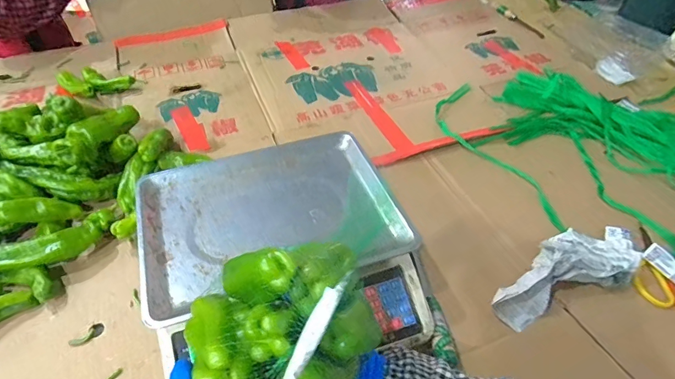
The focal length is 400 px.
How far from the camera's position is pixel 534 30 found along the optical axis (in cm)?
116.8

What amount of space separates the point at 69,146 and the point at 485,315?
0.677m

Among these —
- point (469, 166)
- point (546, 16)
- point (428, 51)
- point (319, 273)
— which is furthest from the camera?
point (546, 16)

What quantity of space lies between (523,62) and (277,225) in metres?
0.796

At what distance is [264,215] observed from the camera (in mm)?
543

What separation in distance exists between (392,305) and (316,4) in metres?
1.025

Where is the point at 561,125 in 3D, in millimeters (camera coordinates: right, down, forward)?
(459, -133, 849)

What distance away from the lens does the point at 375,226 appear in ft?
1.755

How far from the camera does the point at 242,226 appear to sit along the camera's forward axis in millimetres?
530

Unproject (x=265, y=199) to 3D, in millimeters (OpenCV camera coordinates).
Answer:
(-104, 14, 564)

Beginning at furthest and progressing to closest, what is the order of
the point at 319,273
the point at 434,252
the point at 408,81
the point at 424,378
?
the point at 408,81
the point at 434,252
the point at 424,378
the point at 319,273

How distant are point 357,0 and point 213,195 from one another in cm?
86.4

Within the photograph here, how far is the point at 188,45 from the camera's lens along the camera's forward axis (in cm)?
102.6

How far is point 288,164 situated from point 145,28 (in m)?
0.763

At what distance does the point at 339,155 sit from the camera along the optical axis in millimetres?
620

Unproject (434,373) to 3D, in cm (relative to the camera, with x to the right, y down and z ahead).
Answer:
(8.4, 16.3, 35.7)

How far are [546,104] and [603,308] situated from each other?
0.462 m

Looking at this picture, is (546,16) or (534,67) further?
(546,16)

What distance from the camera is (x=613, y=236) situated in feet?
2.072

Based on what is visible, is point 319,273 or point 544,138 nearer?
point 319,273

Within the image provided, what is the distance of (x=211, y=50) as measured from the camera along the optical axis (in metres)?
1.020

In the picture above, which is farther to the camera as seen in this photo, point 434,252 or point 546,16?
point 546,16

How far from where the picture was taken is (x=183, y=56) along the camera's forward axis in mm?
991
